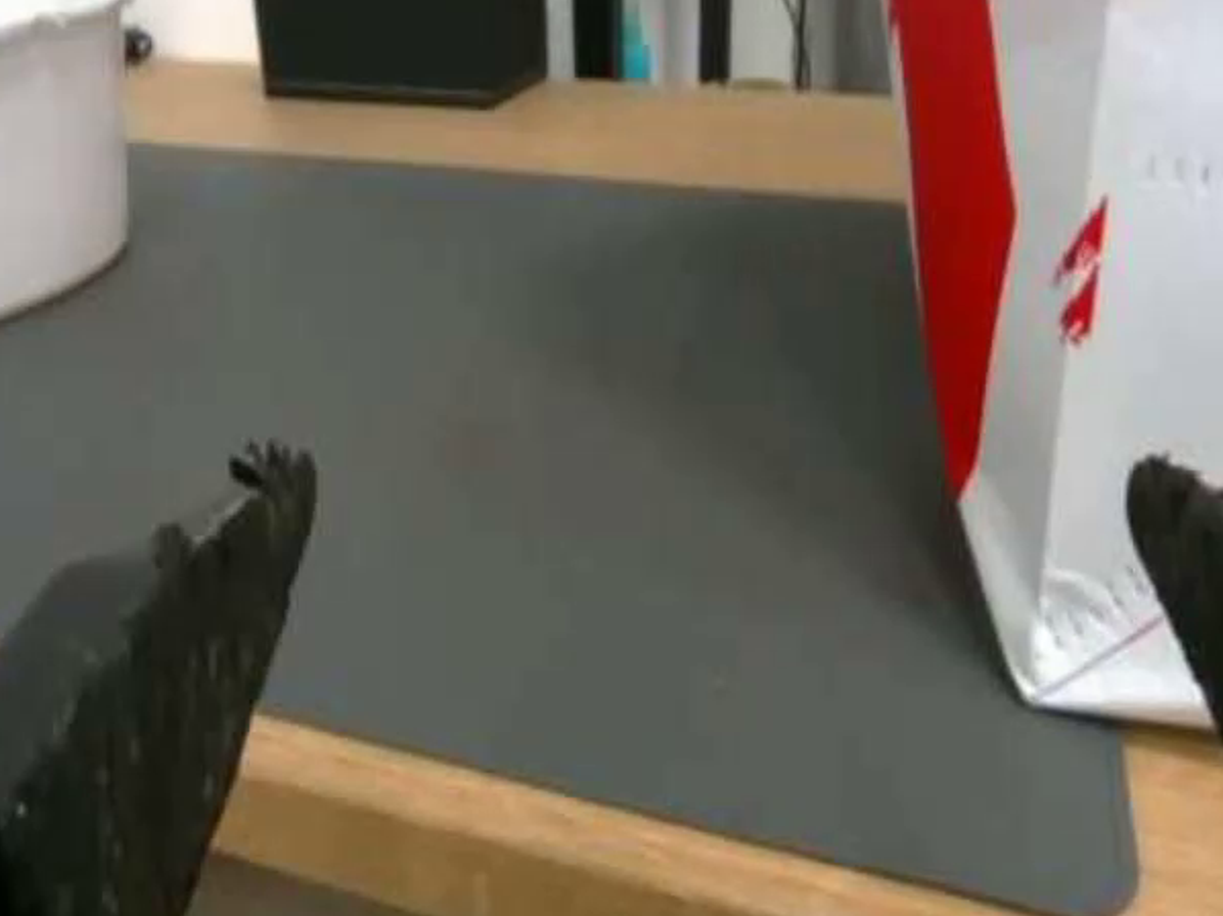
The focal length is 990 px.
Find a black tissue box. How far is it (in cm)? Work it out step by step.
Pixel: (367, 13)
Opposite edges: (257, 16), (545, 12)
Size in the image = √((545 − 257)² + (16 − 12)²) = 288 px
Actual size ≈ 22.9 cm
Distance from the camera = focal length × actual size ÷ size in the image = 990 × 22.9 ÷ 288 = 78.7 cm
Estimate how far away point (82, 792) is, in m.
0.08
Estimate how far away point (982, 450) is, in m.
0.25
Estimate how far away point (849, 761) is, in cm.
22.7
